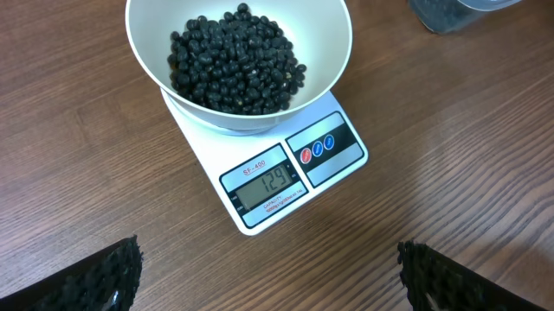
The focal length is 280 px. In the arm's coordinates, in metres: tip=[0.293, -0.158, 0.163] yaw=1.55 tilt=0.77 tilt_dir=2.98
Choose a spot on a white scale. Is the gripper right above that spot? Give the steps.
White scale: pixel (272, 168)
Going straight down, the gripper lands at: (251, 248)
Gap right in the picture ≈ 0.016 m
Gap up in the picture ≈ 0.073 m
Picture right, in the arm's axes = (cos(yaw), sin(yaw)) = (cos(1.55), sin(1.55)) = (0.021, 1.000)
Picture up, in the arm's axes = (-sin(yaw), cos(yaw)) = (-1.000, 0.021)
Move = gap right × picture right + gap up × picture up = 0.016 × (0.021, 1.000) + 0.073 × (-1.000, 0.021) = (-0.073, 0.018) m
New position = tip + move = (0.293, -0.158) + (-0.073, 0.018) = (0.220, -0.140) m
Distance to move = √((-0.073)² + 0.018²) = 0.075 m
Lined up (within 0.02 m)? 0.075 ≥ 0.02, so no
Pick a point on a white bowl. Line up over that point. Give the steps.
White bowl: pixel (314, 22)
Going straight down, the gripper lands at: (251, 248)
Gap right in the picture ≈ 0.048 m
Gap up in the picture ≈ 0.200 m
Picture right, in the arm's axes = (cos(yaw), sin(yaw)) = (cos(1.55), sin(1.55)) = (0.021, 1.000)
Picture up, in the arm's axes = (-sin(yaw), cos(yaw)) = (-1.000, 0.021)
Move = gap right × picture right + gap up × picture up = 0.048 × (0.021, 1.000) + 0.200 × (-1.000, 0.021) = (-0.199, 0.052) m
New position = tip + move = (0.293, -0.158) + (-0.199, 0.052) = (0.094, -0.106) m
Distance to move = √((-0.199)² + 0.052²) = 0.206 m
Lined up before moving (within 0.02 m)? 0.206 ≥ 0.02, so no
